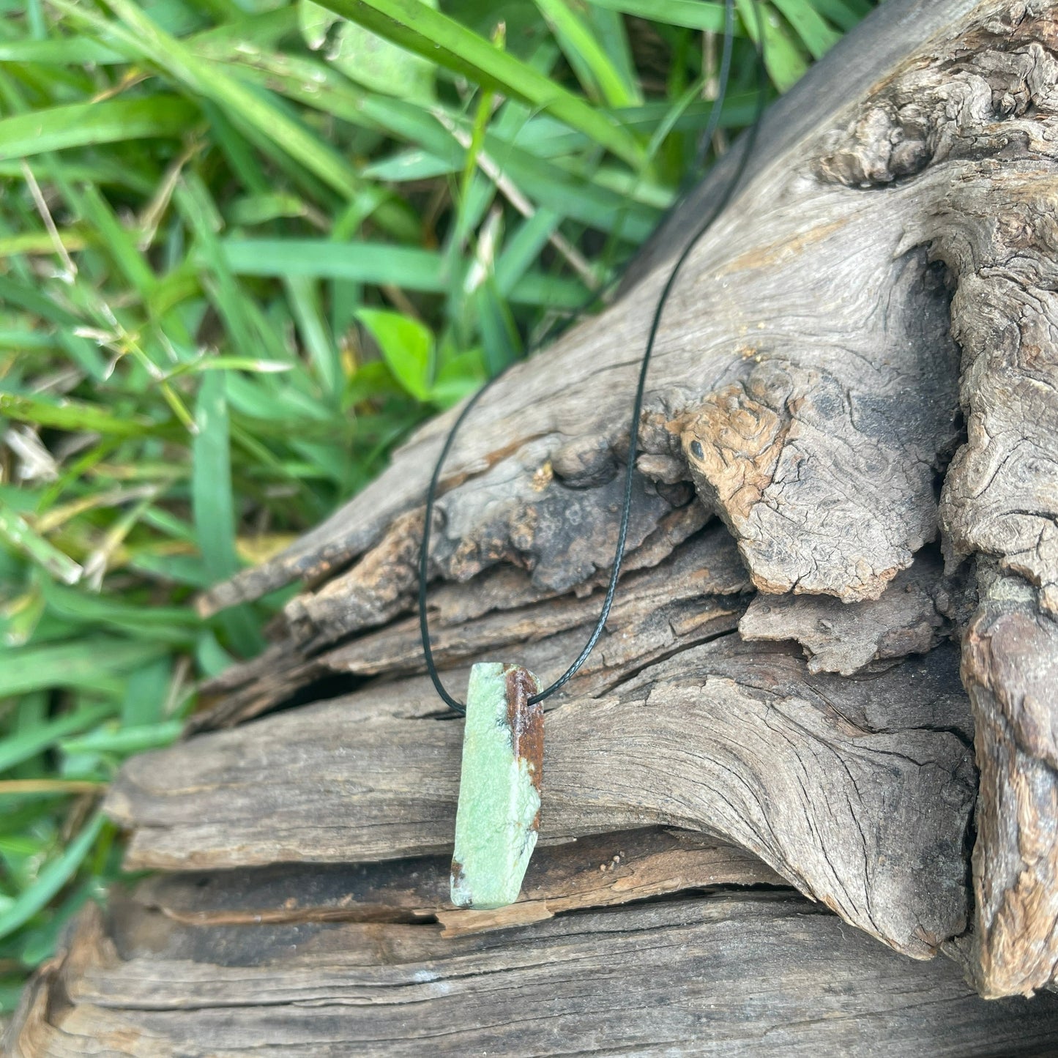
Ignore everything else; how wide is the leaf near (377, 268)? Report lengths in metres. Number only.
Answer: 0.01
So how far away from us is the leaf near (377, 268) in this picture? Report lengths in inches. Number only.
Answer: 11
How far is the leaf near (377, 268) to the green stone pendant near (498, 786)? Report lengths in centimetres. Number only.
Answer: 13
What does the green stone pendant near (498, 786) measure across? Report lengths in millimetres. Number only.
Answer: 13
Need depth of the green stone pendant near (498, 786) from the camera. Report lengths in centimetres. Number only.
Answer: 20
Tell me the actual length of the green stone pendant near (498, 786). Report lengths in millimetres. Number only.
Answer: 39
